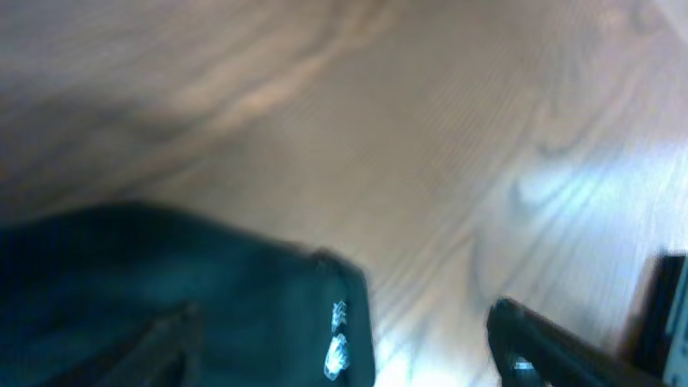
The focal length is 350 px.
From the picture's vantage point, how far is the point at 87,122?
198 millimetres

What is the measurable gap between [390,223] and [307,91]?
0.380 ft

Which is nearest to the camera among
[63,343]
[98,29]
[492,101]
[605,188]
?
[63,343]

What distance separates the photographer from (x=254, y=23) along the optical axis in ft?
0.84

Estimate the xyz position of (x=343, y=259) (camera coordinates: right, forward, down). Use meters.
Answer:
(-0.002, 0.241, 0.045)

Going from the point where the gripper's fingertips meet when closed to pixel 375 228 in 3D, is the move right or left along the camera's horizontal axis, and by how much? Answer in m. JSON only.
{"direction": "right", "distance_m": 0.022}

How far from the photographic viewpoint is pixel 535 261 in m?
0.31

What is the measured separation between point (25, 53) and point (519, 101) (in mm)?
391

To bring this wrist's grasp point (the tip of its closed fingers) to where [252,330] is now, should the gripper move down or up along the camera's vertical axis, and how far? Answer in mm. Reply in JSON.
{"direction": "down", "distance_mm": 46}

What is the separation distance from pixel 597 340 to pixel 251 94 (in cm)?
37.4

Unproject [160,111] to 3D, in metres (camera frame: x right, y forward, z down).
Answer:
(-0.116, 0.216, -0.051)

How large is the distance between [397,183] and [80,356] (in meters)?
0.22

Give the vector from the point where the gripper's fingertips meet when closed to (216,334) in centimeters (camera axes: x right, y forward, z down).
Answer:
(-7.3, 10.1, 4.6)

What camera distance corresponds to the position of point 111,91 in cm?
20.7

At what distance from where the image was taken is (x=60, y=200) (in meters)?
0.18

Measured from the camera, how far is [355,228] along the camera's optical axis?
9.85 inches

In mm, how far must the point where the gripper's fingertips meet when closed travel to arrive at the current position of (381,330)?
159

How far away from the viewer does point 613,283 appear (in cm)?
35.0

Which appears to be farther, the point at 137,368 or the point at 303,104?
the point at 303,104

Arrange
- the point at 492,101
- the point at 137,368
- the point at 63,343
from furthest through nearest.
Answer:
the point at 492,101 > the point at 63,343 > the point at 137,368

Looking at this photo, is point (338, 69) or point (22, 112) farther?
point (338, 69)

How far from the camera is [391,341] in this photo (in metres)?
0.24

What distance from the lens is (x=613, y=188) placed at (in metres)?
0.39

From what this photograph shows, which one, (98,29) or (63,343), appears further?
(98,29)

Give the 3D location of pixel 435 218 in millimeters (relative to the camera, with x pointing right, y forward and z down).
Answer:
(71, 280, 20)

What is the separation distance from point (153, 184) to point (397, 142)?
0.18 metres

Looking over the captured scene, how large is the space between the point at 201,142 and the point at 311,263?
0.344ft
